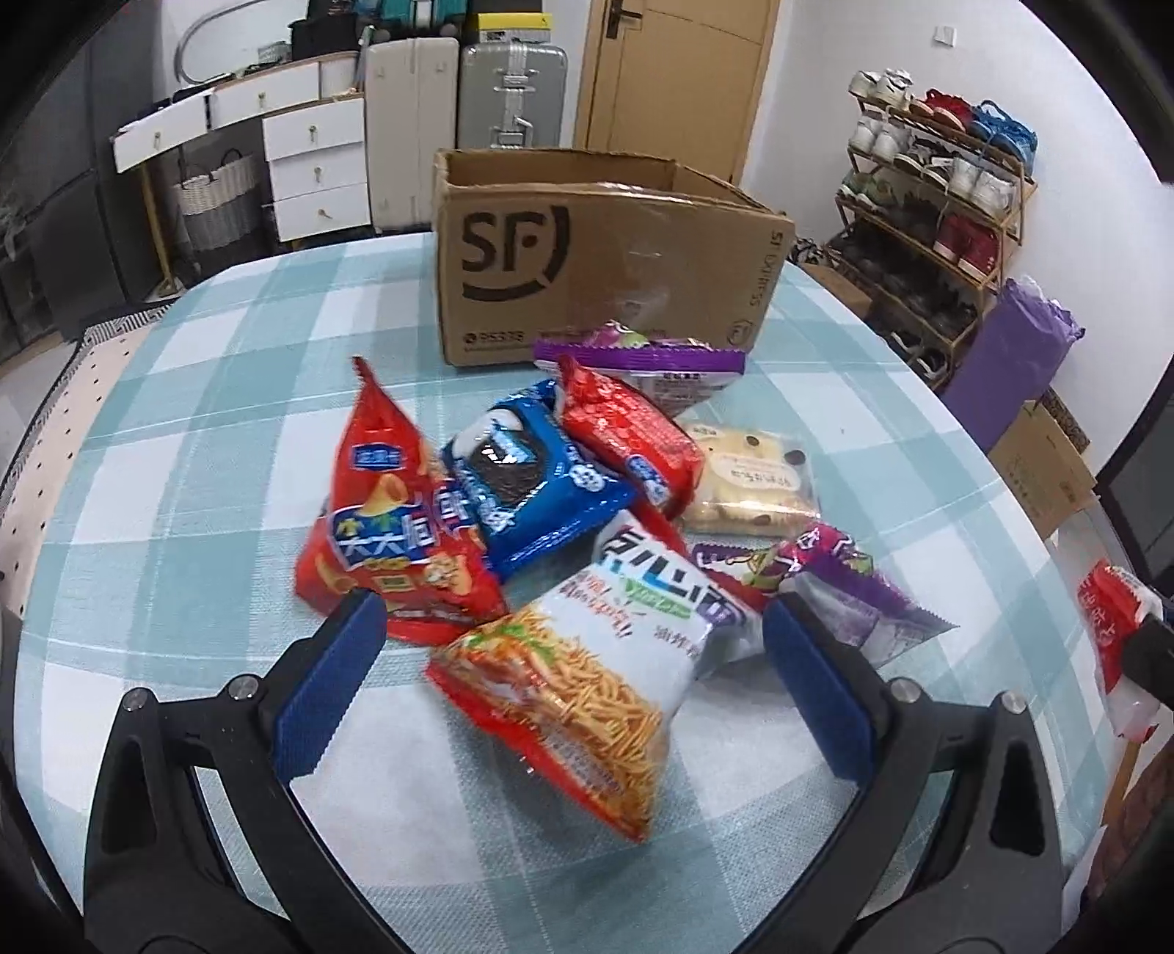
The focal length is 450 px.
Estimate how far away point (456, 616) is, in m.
0.17
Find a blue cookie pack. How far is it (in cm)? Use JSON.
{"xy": [529, 478], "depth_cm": 19.8}
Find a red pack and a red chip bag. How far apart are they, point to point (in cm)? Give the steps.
Red pack: at (632, 441), depth ~ 19.5 cm
Red chip bag: at (382, 529), depth ~ 14.8 cm
Gap across the image ~ 9.8 cm
Depth gap = 19.5 - 14.8 = 4.7 cm
Total distance = sqrt(gap across the image**2 + depth gap**2) = sqrt(9.8**2 + 4.7**2) = 10.9 cm
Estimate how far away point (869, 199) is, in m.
1.40
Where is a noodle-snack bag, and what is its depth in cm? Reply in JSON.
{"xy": [588, 661], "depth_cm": 12.9}
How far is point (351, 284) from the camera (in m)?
0.39
